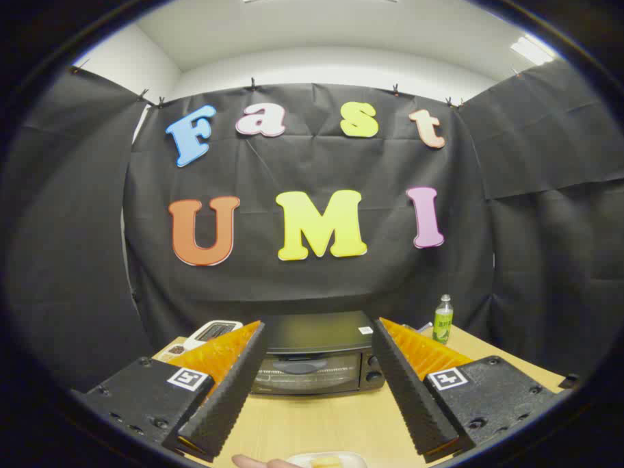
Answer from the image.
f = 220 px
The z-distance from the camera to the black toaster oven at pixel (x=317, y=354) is 37.7 centimetres.
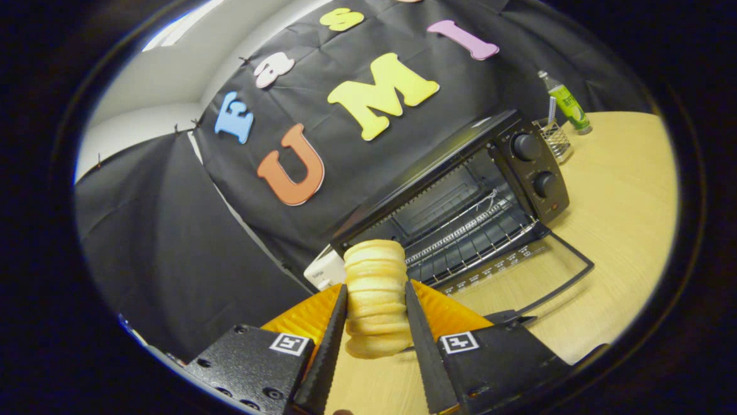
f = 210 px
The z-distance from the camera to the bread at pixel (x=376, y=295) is 12.4 centimetres.
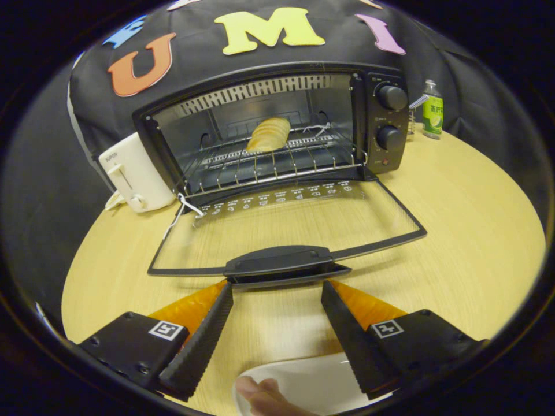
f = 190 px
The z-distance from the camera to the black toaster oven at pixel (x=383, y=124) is 18.1 centimetres.
